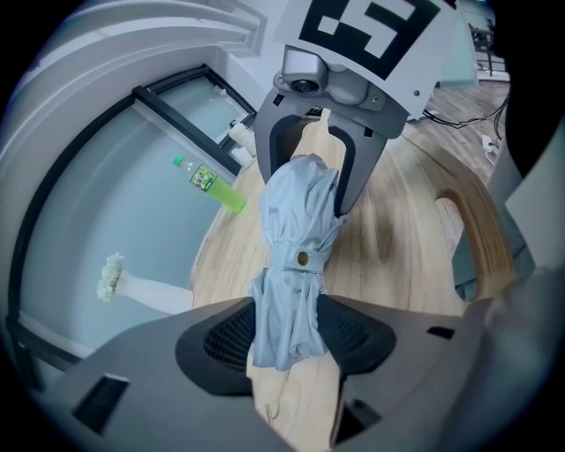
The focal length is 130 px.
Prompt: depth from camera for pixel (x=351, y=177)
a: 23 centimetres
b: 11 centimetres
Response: b: 11 centimetres

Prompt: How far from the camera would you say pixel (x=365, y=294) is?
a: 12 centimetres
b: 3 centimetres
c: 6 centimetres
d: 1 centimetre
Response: a: 12 centimetres

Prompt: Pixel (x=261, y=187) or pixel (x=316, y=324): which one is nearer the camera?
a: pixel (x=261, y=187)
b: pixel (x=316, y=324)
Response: b: pixel (x=316, y=324)

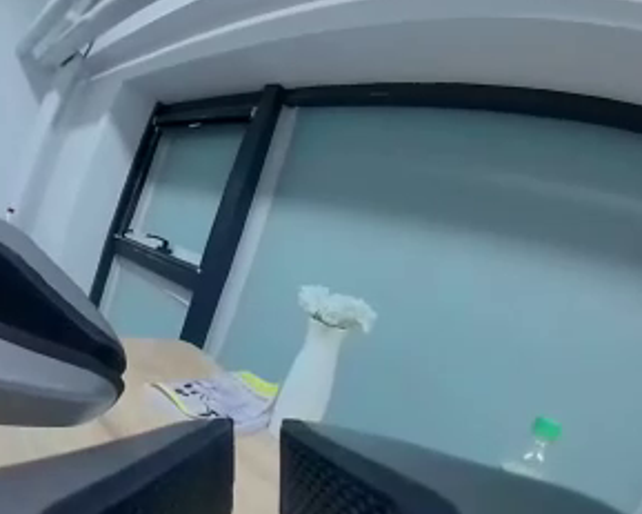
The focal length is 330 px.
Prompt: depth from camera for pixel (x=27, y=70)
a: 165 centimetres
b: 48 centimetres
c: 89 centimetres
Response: a: 165 centimetres

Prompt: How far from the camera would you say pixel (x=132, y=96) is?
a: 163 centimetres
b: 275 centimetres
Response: a: 163 centimetres

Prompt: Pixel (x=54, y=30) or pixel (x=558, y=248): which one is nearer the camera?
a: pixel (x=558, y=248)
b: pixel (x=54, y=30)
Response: a: pixel (x=558, y=248)

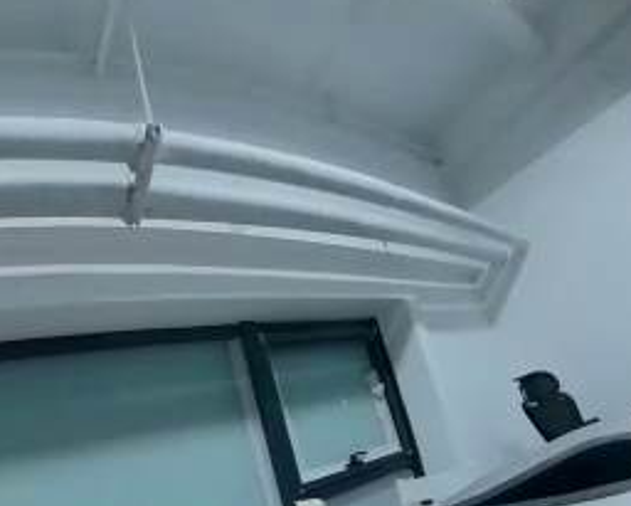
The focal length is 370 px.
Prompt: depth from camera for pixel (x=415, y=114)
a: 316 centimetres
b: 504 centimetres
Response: a: 316 centimetres

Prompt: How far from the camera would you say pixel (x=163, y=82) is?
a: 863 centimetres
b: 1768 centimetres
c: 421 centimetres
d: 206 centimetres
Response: d: 206 centimetres

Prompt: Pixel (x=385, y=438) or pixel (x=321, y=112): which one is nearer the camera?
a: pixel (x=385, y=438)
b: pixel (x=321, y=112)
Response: a: pixel (x=385, y=438)

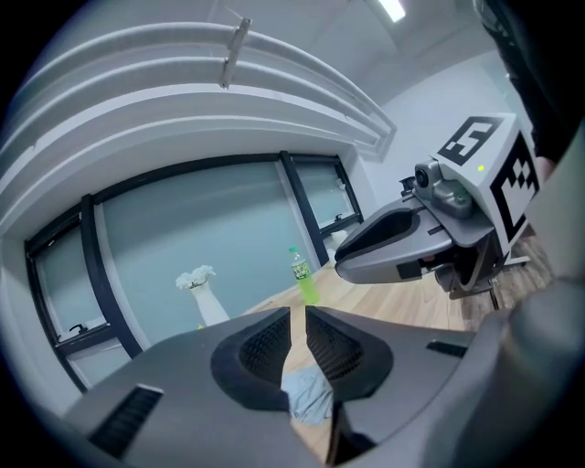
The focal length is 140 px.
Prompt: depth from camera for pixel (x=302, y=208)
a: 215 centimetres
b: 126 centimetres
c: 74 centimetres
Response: b: 126 centimetres

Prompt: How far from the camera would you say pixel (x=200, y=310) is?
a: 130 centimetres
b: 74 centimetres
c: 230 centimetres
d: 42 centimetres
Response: d: 42 centimetres

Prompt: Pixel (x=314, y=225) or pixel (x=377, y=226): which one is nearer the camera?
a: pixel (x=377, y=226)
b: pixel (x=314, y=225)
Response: a: pixel (x=377, y=226)

